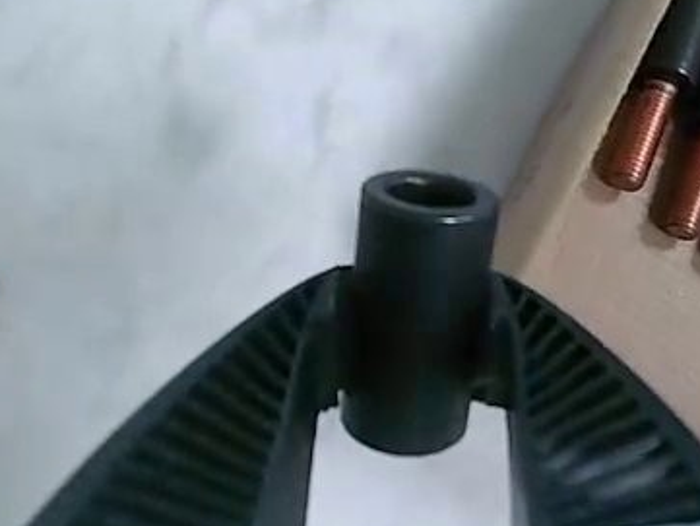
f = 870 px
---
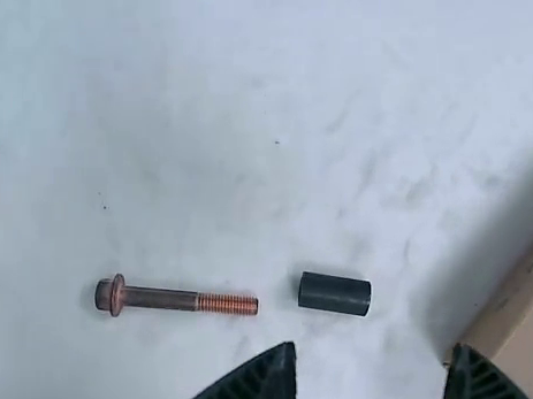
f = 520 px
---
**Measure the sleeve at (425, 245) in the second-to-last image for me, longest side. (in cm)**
around 4.2 cm

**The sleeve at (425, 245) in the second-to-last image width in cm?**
around 2.2 cm

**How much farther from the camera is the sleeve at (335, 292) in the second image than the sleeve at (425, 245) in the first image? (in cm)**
13.0 cm

